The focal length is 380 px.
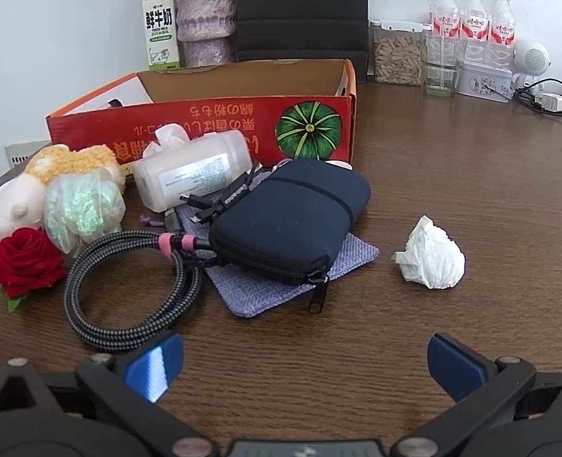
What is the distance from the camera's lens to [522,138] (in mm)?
438

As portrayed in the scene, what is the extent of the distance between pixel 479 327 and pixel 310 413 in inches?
4.11

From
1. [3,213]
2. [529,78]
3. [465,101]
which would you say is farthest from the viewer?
[529,78]

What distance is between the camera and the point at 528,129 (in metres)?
0.470

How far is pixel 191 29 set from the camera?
2.272 ft

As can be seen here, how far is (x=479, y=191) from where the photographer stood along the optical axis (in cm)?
31.0

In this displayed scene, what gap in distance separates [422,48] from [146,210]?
574 mm

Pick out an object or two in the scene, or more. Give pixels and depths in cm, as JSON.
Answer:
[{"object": "table", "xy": [513, 233], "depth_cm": 25.5}, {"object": "pouch", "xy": [291, 218], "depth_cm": 21.6}]

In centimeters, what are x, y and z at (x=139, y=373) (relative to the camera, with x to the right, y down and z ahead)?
(-4.0, 3.9, 9.5)

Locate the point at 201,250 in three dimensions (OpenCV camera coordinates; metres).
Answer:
(-0.050, 0.014, 0.237)

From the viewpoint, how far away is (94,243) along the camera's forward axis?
0.232 m

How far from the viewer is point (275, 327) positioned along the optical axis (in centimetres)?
19.8

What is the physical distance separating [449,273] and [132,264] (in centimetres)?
20.5

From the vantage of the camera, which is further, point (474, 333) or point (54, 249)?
point (54, 249)

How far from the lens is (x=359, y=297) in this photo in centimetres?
21.3

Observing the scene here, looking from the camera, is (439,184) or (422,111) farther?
(422,111)

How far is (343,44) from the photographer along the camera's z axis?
0.656 meters

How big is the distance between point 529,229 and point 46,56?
123.0 centimetres
